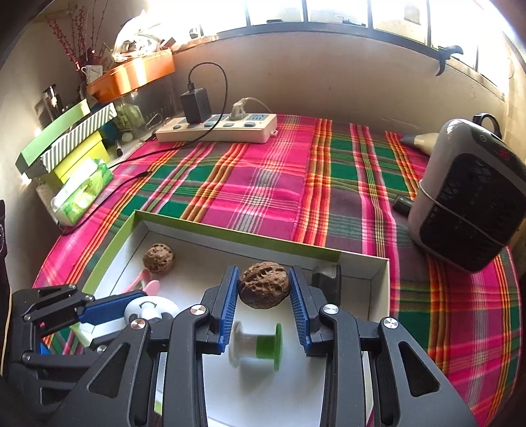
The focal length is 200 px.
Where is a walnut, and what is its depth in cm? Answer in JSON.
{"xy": [263, 285], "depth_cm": 10.3}
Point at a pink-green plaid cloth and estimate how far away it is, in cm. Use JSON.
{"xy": [324, 183], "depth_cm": 23.3}
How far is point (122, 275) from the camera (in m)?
0.173
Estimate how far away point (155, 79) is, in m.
0.370
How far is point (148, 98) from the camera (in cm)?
40.6
